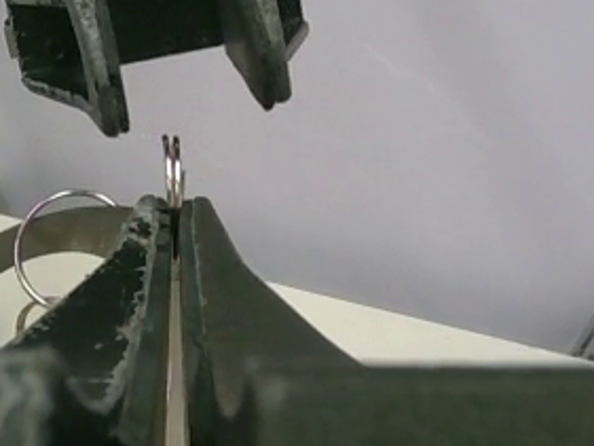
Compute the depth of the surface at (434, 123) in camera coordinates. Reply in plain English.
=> Depth: 871 millimeters.
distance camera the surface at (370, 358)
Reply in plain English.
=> It's about 828 millimeters away.
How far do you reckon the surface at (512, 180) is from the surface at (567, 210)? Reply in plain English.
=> roughly 78 millimeters
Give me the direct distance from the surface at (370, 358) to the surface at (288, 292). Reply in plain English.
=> approx 107 millimeters
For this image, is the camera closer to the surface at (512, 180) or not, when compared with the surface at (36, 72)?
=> no
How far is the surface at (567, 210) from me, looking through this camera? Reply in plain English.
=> Close to 953 millimeters.
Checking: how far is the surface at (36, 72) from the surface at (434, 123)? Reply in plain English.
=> Roughly 701 millimeters.
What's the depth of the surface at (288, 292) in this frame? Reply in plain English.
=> Looks like 872 millimeters.
